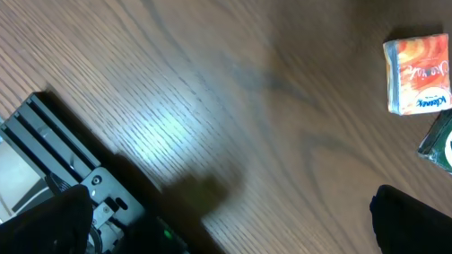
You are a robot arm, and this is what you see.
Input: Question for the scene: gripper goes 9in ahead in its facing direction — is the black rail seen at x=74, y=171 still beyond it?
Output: No.
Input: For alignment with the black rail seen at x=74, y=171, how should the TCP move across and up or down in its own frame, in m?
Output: 0.162 left, 0.129 down
